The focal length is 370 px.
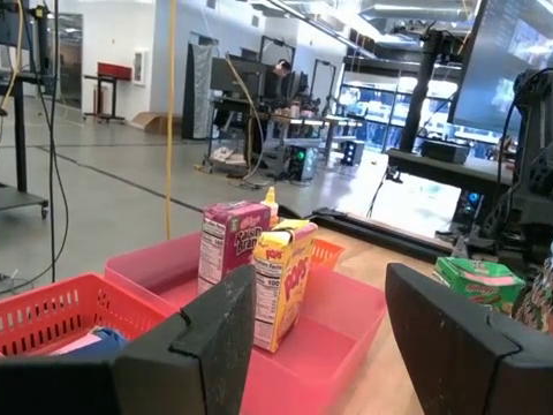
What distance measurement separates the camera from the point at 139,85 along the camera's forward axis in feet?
18.84

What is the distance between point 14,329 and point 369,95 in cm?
533.8

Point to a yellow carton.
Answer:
(283, 277)

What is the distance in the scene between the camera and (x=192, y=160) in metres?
4.93

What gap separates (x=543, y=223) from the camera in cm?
43.5

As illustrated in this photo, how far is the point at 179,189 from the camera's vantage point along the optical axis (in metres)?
3.69

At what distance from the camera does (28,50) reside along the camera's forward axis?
228.6cm

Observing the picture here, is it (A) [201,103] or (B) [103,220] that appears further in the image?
(A) [201,103]

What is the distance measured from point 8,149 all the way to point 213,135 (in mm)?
2232

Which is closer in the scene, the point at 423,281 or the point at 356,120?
the point at 423,281

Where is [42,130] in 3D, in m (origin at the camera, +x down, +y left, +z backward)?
(-0.854, 2.611, -4.184)

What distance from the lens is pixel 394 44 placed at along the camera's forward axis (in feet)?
16.82

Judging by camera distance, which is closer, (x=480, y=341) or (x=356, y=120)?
(x=480, y=341)

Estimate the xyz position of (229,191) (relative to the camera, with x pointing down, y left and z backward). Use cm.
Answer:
(-16.0, 48.0, -387.3)

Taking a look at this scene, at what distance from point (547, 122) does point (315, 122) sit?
14.341 feet

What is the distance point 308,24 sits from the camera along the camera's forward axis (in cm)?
537.2

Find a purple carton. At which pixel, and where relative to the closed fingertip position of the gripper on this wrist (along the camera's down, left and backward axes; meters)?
(232, 235), offset (0.010, 0.060, -0.291)

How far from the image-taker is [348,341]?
1.380ft

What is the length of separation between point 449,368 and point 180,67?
6084 millimetres
